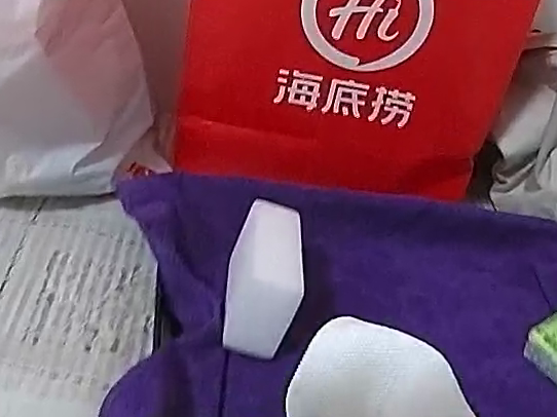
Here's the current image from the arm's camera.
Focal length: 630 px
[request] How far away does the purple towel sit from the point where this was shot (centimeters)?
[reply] 45.5
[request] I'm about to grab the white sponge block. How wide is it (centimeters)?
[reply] 4.0
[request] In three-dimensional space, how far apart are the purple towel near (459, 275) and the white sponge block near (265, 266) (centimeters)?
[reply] 17.9
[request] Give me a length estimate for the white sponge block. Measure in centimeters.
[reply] 9.0
